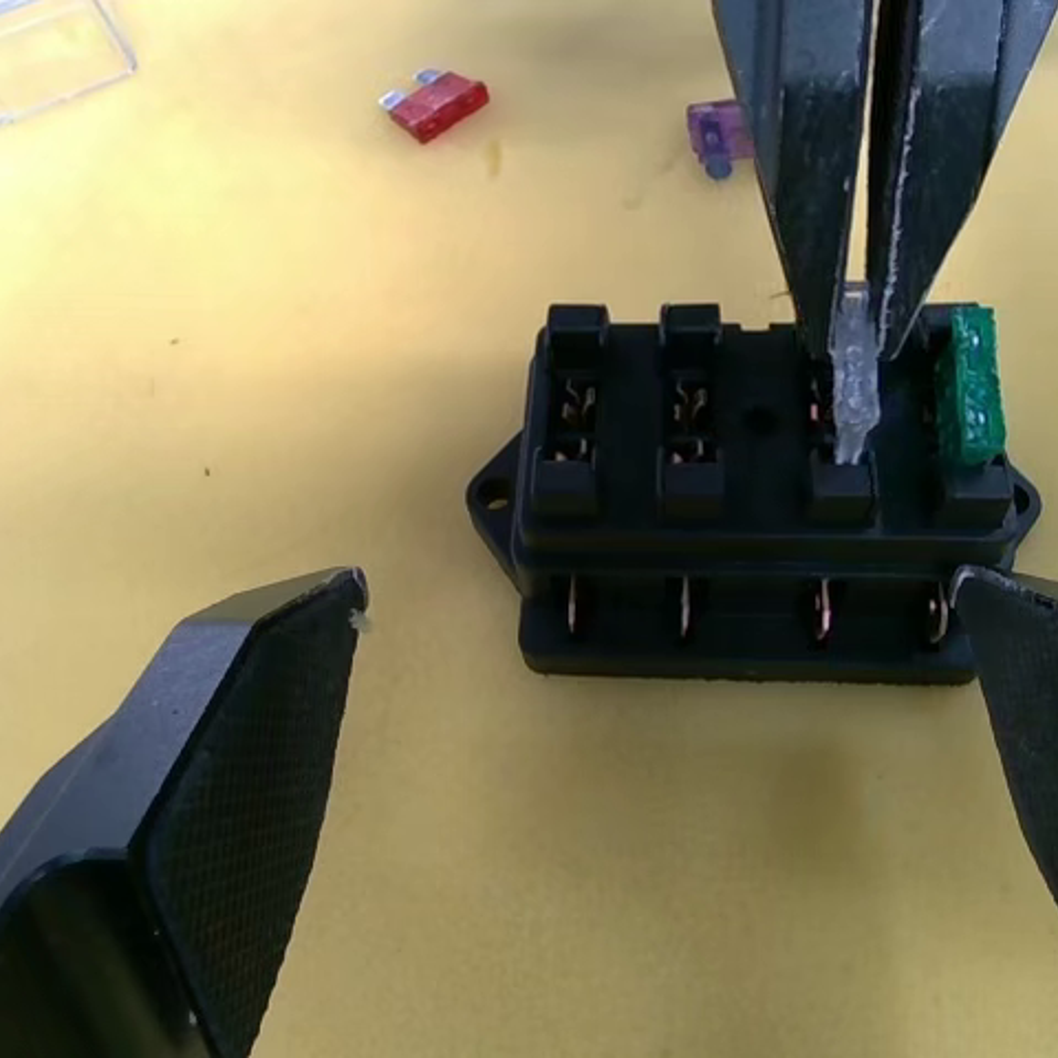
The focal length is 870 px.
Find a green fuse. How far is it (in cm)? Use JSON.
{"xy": [966, 373], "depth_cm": 9.9}
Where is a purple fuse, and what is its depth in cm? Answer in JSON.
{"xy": [721, 142], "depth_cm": 16.5}
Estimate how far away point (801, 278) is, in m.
0.10
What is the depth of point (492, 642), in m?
0.13
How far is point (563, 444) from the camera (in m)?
0.11
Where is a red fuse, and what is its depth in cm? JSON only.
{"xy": [448, 98], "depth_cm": 18.0}
